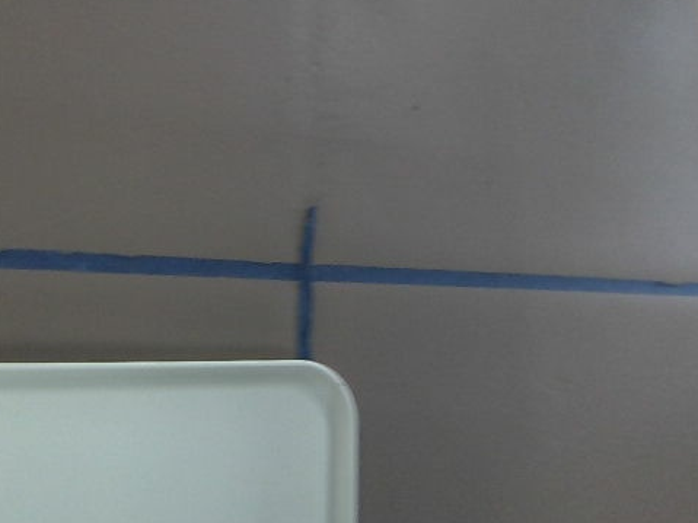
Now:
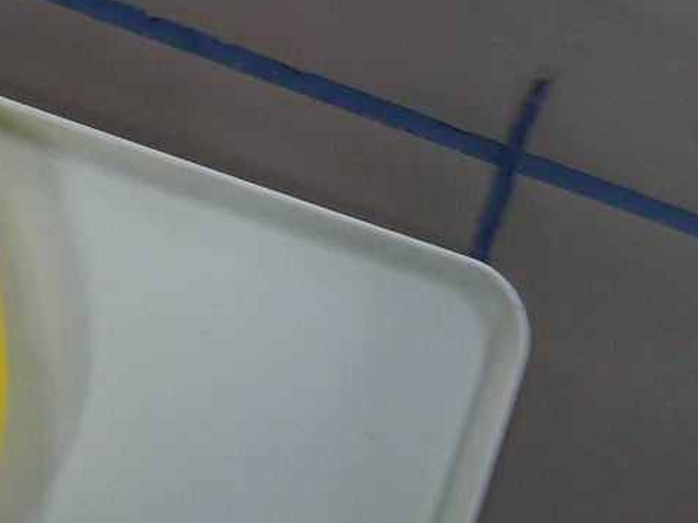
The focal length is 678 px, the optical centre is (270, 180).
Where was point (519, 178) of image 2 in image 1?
[315, 285]
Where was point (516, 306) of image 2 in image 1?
[339, 383]
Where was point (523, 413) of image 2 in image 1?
[366, 458]
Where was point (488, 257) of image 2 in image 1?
[309, 350]
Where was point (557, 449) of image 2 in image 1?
[396, 475]
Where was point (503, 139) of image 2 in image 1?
[296, 259]
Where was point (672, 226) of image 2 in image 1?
[424, 284]
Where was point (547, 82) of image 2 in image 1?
[314, 208]
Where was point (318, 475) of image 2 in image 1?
out of view
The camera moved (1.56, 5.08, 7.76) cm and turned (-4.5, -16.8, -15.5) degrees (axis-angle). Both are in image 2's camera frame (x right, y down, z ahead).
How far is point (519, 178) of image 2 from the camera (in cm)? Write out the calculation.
Same point in image 1: (315, 285)
Lens distortion: small
With the camera's turn undone = (315, 285) rotated by (4.5, 16.8, 15.5) degrees = (496, 272)
Parallax in y = 272 - 178 = 94 px
Pixels from centre = 272 - 180 = 92 px
Depth = (focal length * move down - pixels from centre * move ahead) / parallax = (678 * 5.08 - 92 * 7.76) / 94 = (3444.24 - 713.92) / 94 = 2730.32 / 94 = 29.0 cm
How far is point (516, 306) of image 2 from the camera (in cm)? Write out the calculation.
Same point in image 1: (339, 383)
Lens distortion: small
With the camera's turn undone = (339, 383) rotated by (4.5, 16.8, 15.5) degrees = (492, 376)
Parallax in y = 376 - 306 = 70 px
Pixels from centre = 376 - 180 = 196 px
Depth = (focal length * move down - pixels from centre * move ahead) / parallax = (678 * 5.08 - 196 * 7.76) / 70 = (3444.24 - 1520.96) / 70 = 1923.28 / 70 = 27.5 cm
